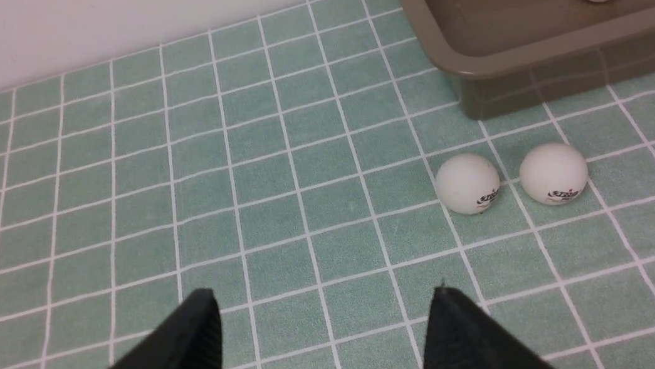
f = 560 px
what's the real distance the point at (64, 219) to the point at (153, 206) roughly 7.2 centimetres
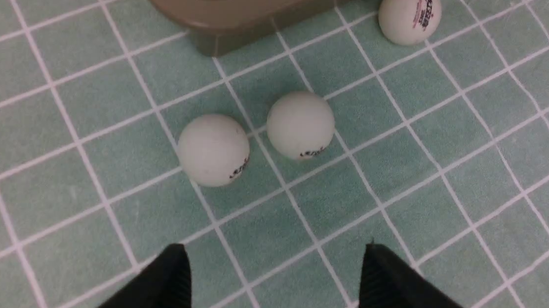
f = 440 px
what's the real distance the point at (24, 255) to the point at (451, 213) roughly 25.1 centimetres
